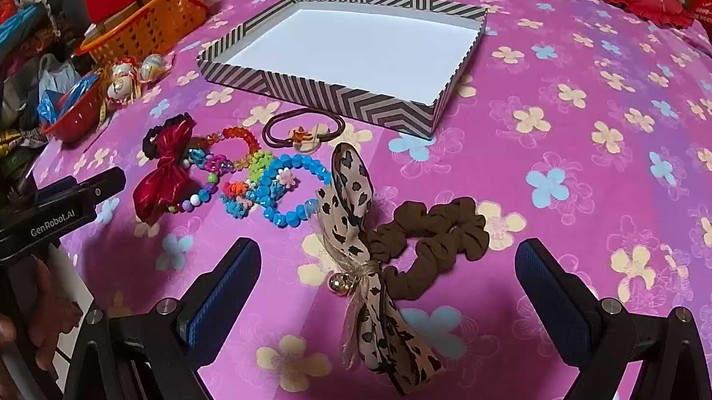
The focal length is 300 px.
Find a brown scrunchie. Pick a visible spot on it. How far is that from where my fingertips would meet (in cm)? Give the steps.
Where the fingertips would meet: at (385, 238), depth ≈ 12.9 cm
Brown scrunchie: at (450, 230), depth ≈ 17.9 cm
Forward = object depth − fingertip depth = 17.9 − 12.9 = 5.0 cm
Right of the fingertips ≈ 4.0 cm
Down from the fingertips ≈ 1.0 cm
Distance = √(forward² + right² + down²) = √(5.0² + 4.0² + 1.0²) = 6.5 cm
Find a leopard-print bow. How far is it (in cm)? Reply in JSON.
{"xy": [390, 347], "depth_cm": 12.7}
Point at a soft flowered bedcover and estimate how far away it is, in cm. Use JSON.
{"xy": [600, 133], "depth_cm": 24.0}
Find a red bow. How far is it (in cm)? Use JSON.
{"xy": [161, 188], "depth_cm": 21.9}
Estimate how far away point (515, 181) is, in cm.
21.6
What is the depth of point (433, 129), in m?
0.249
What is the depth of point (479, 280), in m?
0.169
